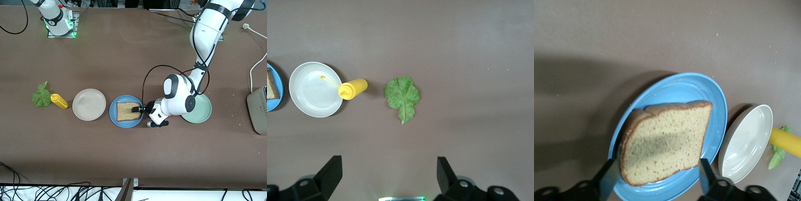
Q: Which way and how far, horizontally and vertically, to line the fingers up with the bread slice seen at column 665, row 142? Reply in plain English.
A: To face the bread slice seen at column 665, row 142 head-on, the hand should translate 0.6 centimeters right and 0.7 centimeters up.
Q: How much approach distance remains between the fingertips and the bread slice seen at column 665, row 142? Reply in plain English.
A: The axial distance from the jaws to the bread slice seen at column 665, row 142 is 4.6 centimeters.
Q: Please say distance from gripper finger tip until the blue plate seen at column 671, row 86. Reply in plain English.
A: Right now, the blue plate seen at column 671, row 86 is 9.6 centimeters from the gripper tips.
